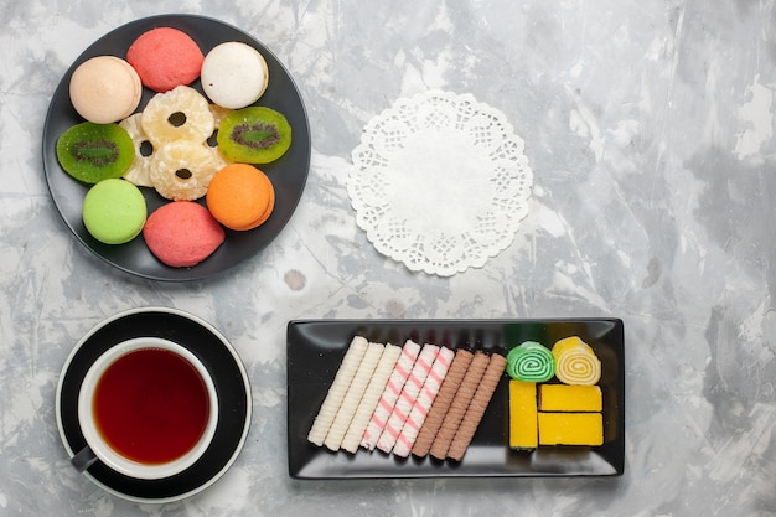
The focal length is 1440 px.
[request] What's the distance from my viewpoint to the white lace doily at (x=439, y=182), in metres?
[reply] Approx. 1.150 m.
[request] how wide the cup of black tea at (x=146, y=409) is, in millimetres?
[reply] Approx. 107 mm.
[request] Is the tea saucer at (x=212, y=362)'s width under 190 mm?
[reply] Yep.
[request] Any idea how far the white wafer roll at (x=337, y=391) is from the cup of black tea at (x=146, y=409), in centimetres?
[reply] Approx. 14.7 cm.
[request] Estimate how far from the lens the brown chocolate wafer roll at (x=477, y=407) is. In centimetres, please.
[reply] Approx. 112.1 cm.
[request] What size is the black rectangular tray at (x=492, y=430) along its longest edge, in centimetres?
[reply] Approx. 26.1 cm.
